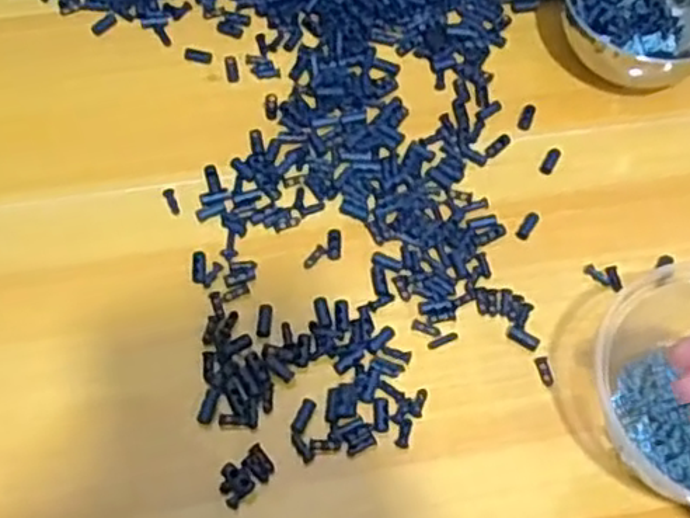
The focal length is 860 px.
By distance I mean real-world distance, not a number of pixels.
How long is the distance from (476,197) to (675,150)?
14.3 cm

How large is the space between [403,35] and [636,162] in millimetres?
182

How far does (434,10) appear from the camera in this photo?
615 mm

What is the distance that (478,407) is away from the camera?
469 mm

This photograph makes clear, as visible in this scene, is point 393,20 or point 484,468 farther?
point 393,20

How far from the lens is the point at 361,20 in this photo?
1.987ft

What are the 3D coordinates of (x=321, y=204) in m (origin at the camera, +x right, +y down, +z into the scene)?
(-0.014, -0.034, 0.534)

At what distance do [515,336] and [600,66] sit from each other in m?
0.20

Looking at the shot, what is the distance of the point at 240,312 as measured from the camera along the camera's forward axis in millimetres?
490

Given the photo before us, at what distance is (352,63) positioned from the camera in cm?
59.0

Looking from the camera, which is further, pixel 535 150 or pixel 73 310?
pixel 535 150

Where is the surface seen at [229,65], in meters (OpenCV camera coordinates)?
(-0.078, -0.130, 0.584)

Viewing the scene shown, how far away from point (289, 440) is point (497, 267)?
16.2 cm

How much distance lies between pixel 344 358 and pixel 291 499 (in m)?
0.08

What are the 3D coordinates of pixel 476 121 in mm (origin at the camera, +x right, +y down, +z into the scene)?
(88, -91, 572)

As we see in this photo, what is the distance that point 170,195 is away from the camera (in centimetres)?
53.1

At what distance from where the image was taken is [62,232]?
0.52 metres

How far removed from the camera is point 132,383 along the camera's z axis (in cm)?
46.2

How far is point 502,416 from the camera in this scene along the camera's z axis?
468mm

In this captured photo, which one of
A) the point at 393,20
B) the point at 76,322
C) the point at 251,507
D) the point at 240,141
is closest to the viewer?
the point at 251,507

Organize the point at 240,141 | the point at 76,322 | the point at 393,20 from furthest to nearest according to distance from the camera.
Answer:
1. the point at 393,20
2. the point at 240,141
3. the point at 76,322

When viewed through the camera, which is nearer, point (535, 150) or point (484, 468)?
point (484, 468)

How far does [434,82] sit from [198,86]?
0.16 metres
